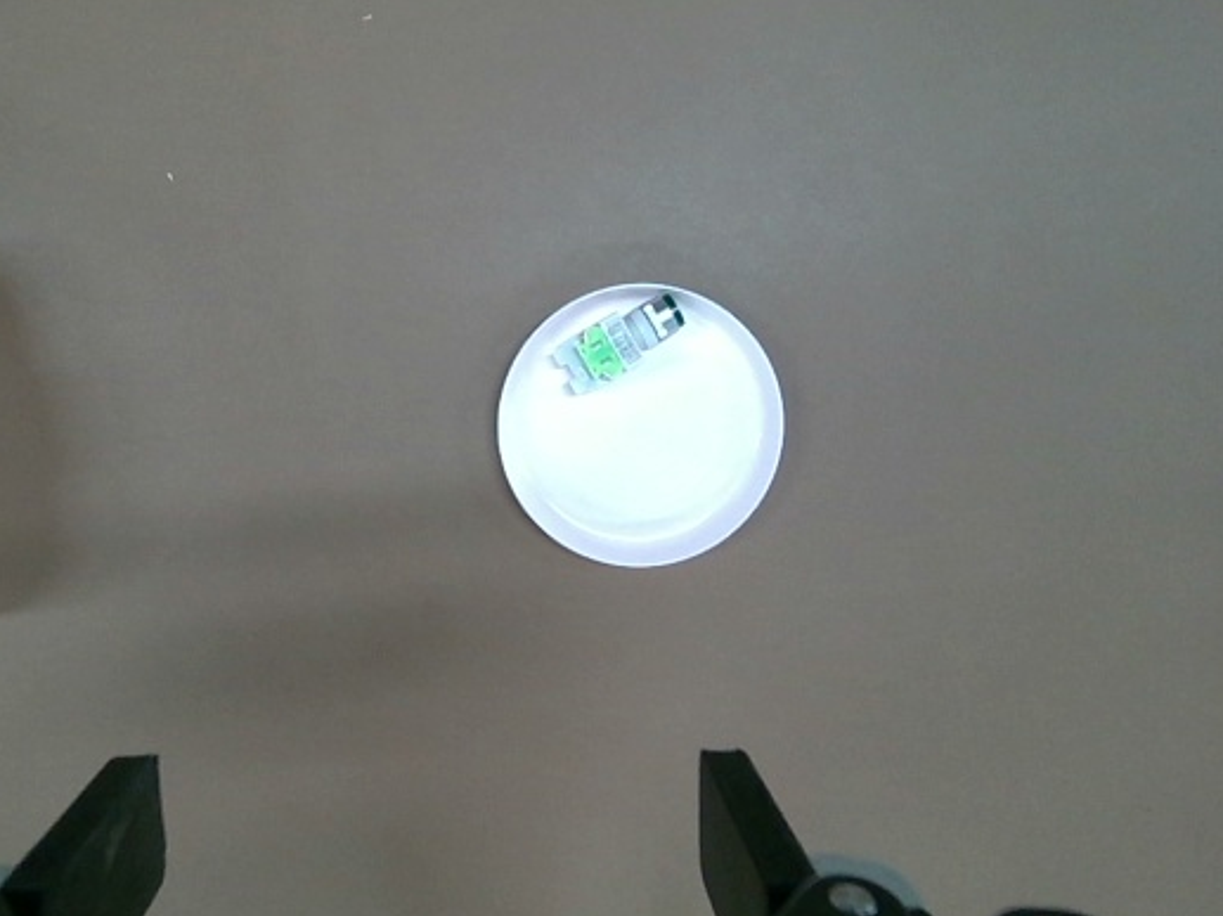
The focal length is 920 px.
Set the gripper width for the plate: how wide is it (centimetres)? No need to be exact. roughly 18 cm
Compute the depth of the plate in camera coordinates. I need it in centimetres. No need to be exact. 61 cm, roughly.
